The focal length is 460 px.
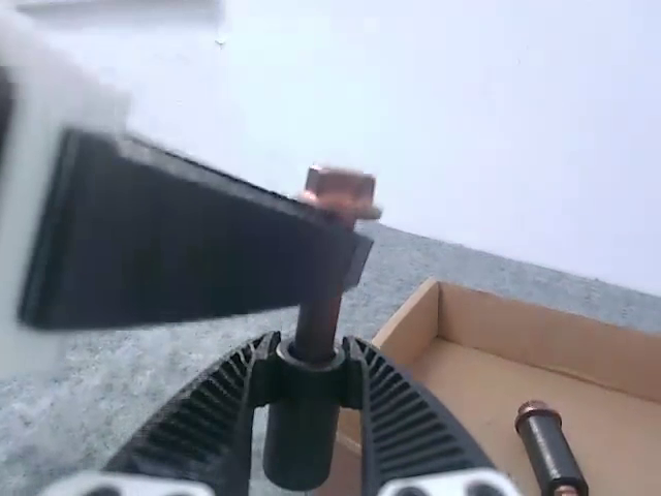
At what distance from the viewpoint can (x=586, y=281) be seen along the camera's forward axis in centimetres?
38.8

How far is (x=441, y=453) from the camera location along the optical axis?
80 mm

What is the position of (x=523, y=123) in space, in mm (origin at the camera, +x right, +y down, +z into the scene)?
(153, -105, 393)

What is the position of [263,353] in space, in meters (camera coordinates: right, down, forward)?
(-0.018, 0.025, 0.110)

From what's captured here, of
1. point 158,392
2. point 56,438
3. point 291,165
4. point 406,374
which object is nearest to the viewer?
point 406,374

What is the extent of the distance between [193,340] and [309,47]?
0.352 meters

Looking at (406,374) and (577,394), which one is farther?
(577,394)

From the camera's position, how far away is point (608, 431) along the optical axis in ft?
0.726

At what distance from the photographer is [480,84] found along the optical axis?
405 mm

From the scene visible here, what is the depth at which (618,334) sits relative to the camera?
247mm

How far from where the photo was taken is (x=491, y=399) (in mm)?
238

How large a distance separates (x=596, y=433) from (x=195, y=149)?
577mm

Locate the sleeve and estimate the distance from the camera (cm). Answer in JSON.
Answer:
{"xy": [302, 426], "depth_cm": 11.3}

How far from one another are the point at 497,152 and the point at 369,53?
160 mm

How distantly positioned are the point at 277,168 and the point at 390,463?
51.1 cm

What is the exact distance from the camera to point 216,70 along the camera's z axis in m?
0.583

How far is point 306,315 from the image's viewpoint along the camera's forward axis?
0.359 feet

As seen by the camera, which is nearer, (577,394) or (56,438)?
(56,438)
